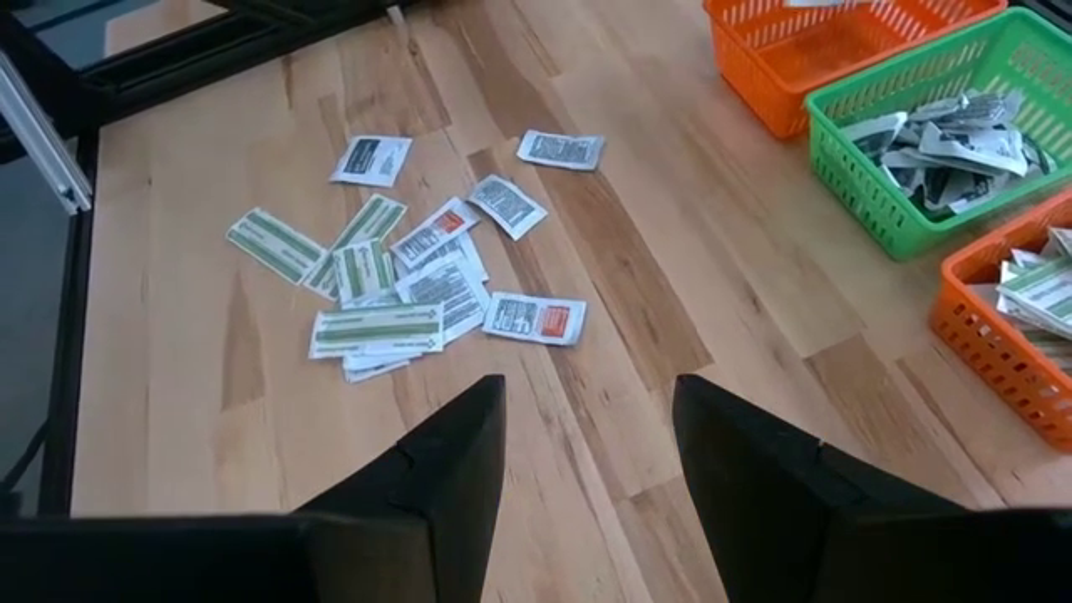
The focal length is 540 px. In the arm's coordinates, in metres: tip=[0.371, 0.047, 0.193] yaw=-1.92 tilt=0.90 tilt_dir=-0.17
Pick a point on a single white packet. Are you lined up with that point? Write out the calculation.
Single white packet: at (561, 148)
Spot straight below the gripper: (649, 526)
Gap right in the picture ~ -0.040 m
Gap up in the picture ~ 0.265 m
Picture right, in the arm's axes = (cos(yaw), sin(yaw)) = (cos(-1.92), sin(-1.92)) = (-0.342, -0.940)
Picture up, in the arm's axes = (-sin(yaw), cos(yaw)) = (0.940, -0.342)
Move = gap right * picture right + gap up * picture up = -0.040 * (-0.342, -0.940) + 0.265 * (0.940, -0.342) = (0.263, -0.053) m
New position = tip + move = (0.371, 0.047) + (0.263, -0.053) = (0.634, -0.006) m
Length of the move = sqrt(0.263**2 + (-0.053)**2) = 0.268 m
Lined up (within 0.02 m)? 0.268 >= 0.02, so no
